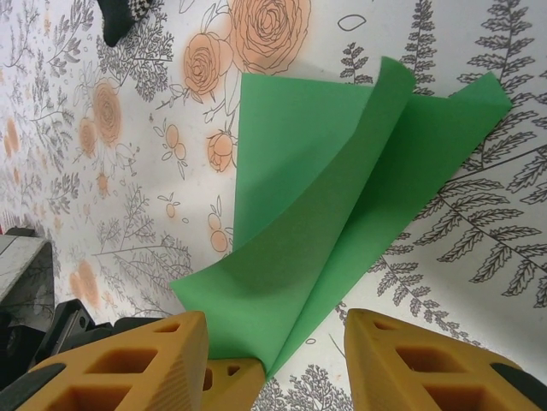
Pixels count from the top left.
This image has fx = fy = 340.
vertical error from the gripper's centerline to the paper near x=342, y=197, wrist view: Up 3 cm
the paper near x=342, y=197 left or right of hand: Right
